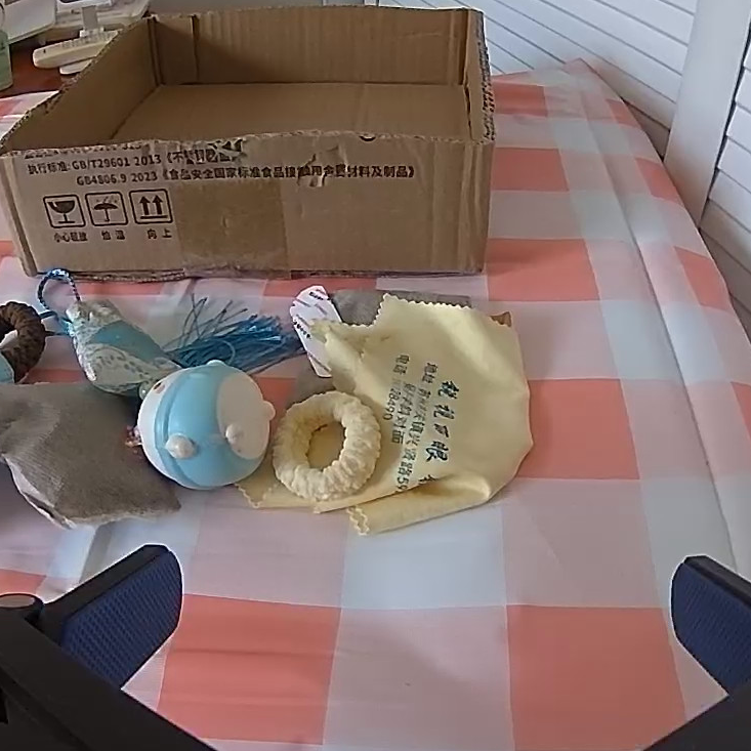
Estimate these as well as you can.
What width must the gripper clear to close on the round blue-and-white toy at [207, 420]? Answer in metres. A rough figure will do. Return JSON.
Answer: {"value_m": 0.05}
Give the depth of the cardboard box at [287, 138] relative to the camera. Answer in metres. A rough figure will do. Return JSON.
Answer: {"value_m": 0.33}
How far is the round blue-and-white toy at [207, 420] from where the picture was taken? Answer in metres. A rough figure will do. Return JSON.
Answer: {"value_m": 0.26}
